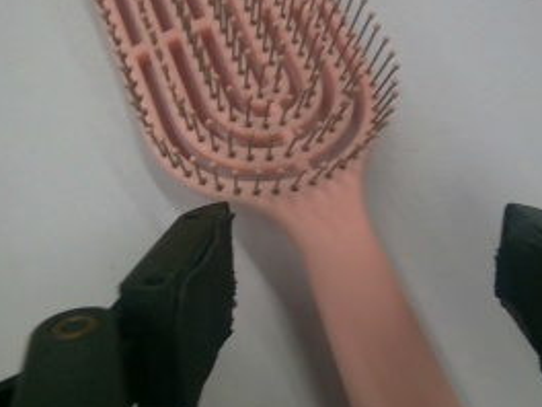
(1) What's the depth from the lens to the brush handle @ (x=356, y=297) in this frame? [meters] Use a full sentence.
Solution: Looking through the camera, the brush handle @ (x=356, y=297) is about 0.11 meters away.
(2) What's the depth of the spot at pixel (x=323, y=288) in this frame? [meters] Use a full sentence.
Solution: Looking through the camera, the spot at pixel (x=323, y=288) is about 0.12 meters away.
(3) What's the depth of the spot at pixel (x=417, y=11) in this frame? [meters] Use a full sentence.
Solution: Looking through the camera, the spot at pixel (x=417, y=11) is about 0.16 meters away.
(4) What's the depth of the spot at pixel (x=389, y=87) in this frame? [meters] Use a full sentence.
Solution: Looking through the camera, the spot at pixel (x=389, y=87) is about 0.15 meters away.
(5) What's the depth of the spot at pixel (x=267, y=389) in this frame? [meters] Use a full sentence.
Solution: Looking through the camera, the spot at pixel (x=267, y=389) is about 0.13 meters away.
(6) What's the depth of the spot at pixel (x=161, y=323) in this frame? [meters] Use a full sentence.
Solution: Looking through the camera, the spot at pixel (x=161, y=323) is about 0.07 meters away.
